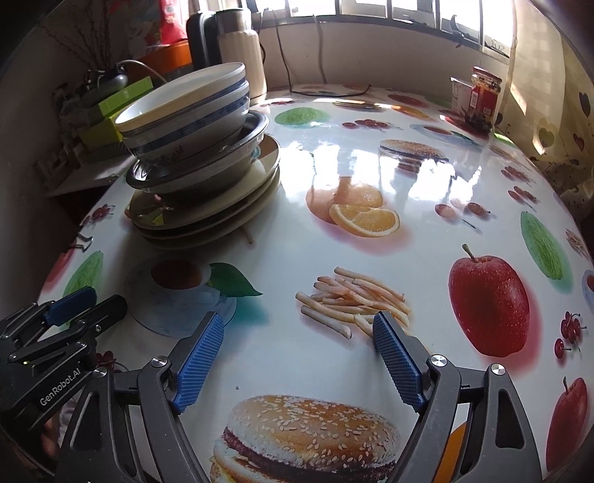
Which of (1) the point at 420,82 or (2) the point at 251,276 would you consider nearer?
(2) the point at 251,276

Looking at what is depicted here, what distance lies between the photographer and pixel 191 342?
0.084m

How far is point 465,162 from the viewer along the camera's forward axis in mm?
217

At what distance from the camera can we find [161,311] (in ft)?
0.443

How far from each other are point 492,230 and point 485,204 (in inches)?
1.49

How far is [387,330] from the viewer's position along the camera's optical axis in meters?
0.095

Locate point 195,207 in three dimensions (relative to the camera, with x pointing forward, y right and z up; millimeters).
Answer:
(147, -72, 32)

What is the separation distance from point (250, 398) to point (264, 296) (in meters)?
0.062

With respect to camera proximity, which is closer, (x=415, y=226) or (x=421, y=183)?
(x=415, y=226)

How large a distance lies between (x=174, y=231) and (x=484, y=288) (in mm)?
224

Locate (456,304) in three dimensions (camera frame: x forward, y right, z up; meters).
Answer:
(0.117, 0.102, -0.033)

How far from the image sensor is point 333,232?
162 mm

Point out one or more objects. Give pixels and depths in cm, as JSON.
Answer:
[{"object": "round desk", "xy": [371, 167], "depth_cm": 21.1}]

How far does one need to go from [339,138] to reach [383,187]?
0.364ft

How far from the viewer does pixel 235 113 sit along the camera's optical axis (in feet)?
0.433

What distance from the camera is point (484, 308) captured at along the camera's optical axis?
0.364 feet

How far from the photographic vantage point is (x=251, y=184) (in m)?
0.153
